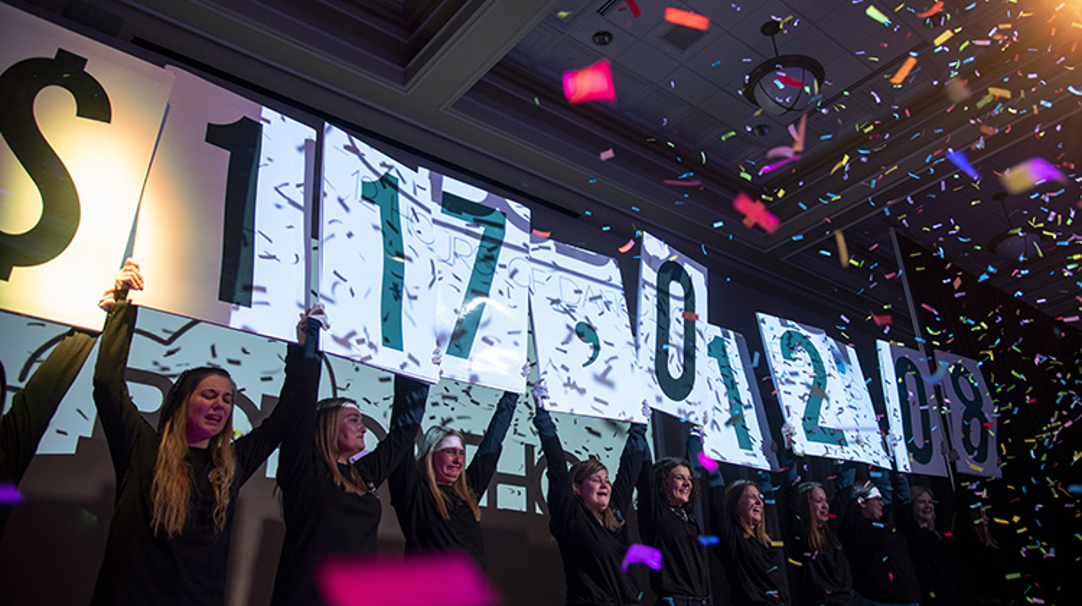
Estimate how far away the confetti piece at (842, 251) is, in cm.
575.8
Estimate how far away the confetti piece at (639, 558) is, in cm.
357.8
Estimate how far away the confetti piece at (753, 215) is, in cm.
516.8
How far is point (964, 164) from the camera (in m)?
4.504
